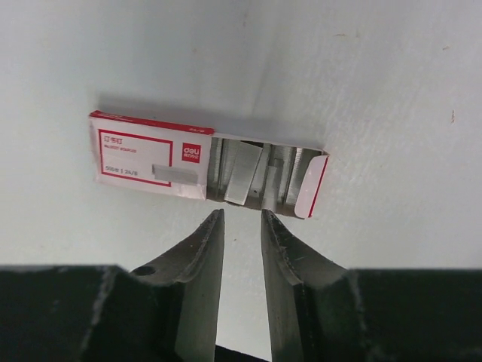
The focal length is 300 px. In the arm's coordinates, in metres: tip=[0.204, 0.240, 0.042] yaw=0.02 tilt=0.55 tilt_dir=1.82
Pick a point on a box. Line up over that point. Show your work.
Box: at (146, 154)
Where the gripper would land: (246, 203)
Offset right in the picture ≈ -0.053 m
Offset up in the picture ≈ 0.026 m
Picture right, in the arm's axes = (cos(yaw), sin(yaw)) = (cos(0.02), sin(0.02)) = (1.000, 0.020)
Picture up, in the arm's axes = (-sin(yaw), cos(yaw)) = (-0.020, 1.000)
Move = offset right × picture right + offset up × picture up = -0.053 × (1.000, 0.020) + 0.026 × (-0.020, 1.000) = (-0.054, 0.025) m
Goal = tip + move = (0.204, 0.240) + (-0.054, 0.025) = (0.150, 0.265) m
Length of the move = √((-0.054)² + 0.025²) = 0.060 m
Lined up before the move (within 0.02 m)? 0.060 ≥ 0.02, so no
